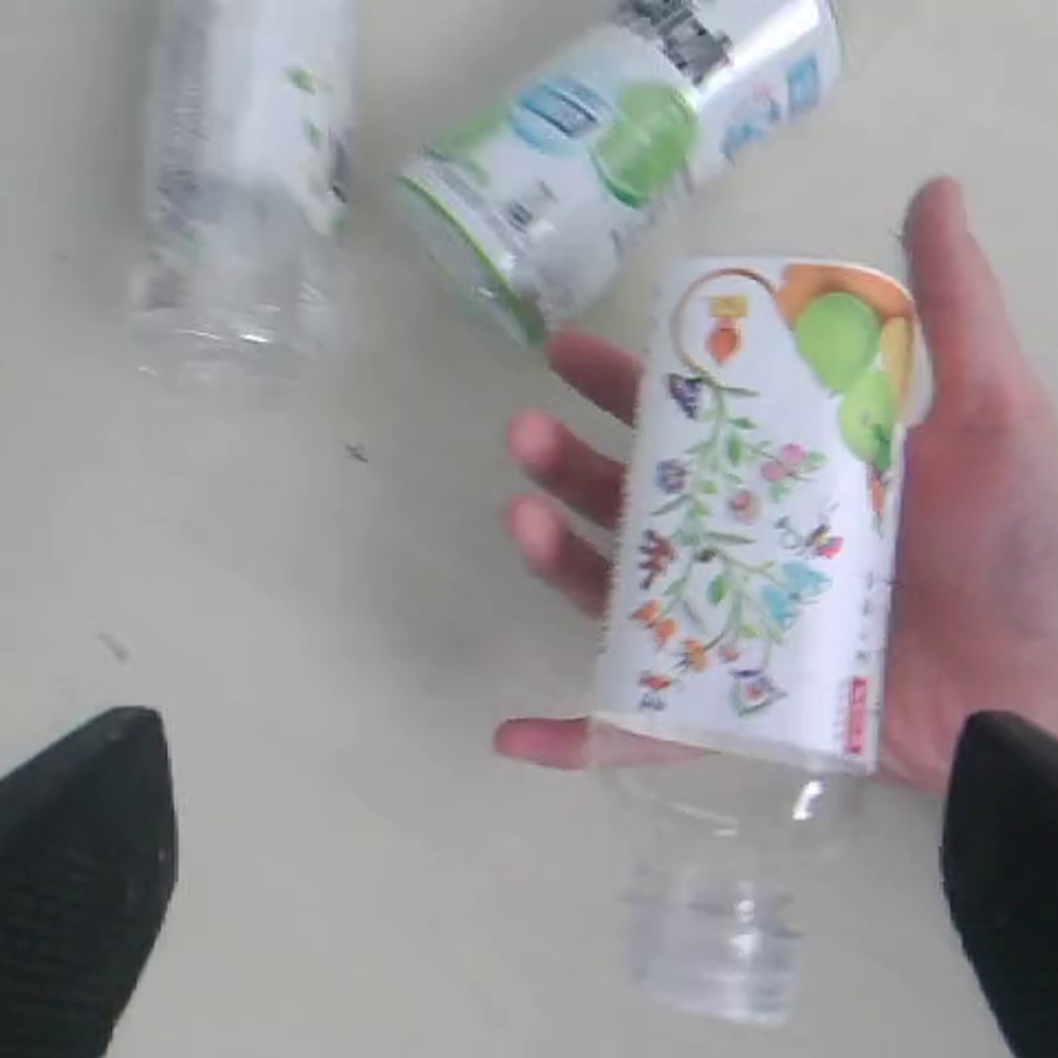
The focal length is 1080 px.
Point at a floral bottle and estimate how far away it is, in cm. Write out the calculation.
Position in the image: (750, 532)
Opposite edges: (609, 623), (885, 652)
Span in the image = √((885 − 609)² + (652 − 623)²) = 278 px
Actual span ≈ 5.3 cm
Distance from the camera = focal length × actual span / span in the image = 1080 × 5.3 / 278 = 20.6 cm
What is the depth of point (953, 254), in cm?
24.4
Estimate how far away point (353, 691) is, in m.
0.366
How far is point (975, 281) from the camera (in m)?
0.242
